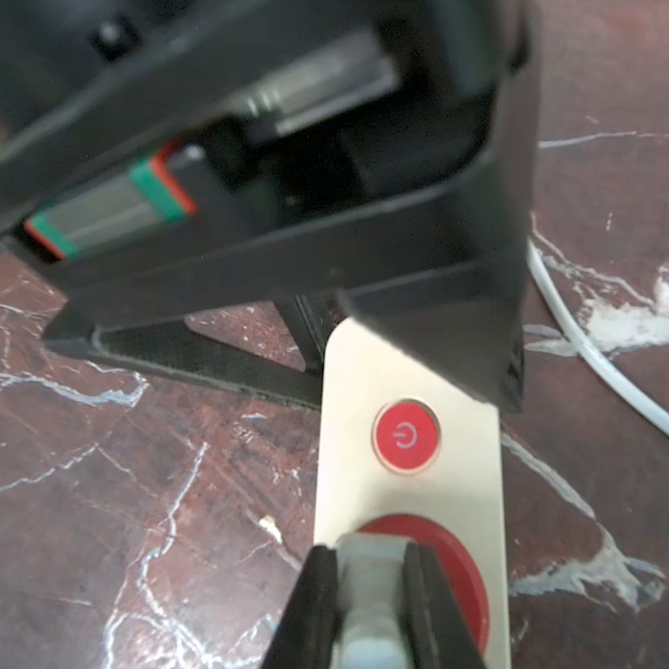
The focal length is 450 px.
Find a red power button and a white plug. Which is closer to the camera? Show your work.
Red power button: at (406, 435), depth: about 11.5 cm
White plug: at (367, 575), depth: about 8.3 cm
Comparison: 8.3 < 11.5
Answer: white plug
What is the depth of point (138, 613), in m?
0.140
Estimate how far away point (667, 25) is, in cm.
17.2
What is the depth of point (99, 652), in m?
0.139
